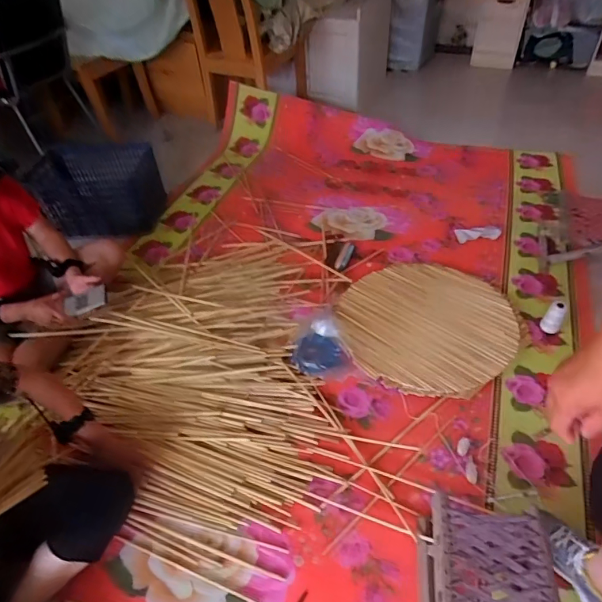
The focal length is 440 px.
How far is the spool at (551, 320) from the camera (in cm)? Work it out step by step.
Edge pixels: (564, 302), (545, 333)
Physical span ≈ 11.2 cm
Span in pixels = √((564 - 545)² + (333 - 302)²) = 36 px
Depth = focal length · physical span / span in pixels = 440 · 11.2 / 36 = 136.9 cm
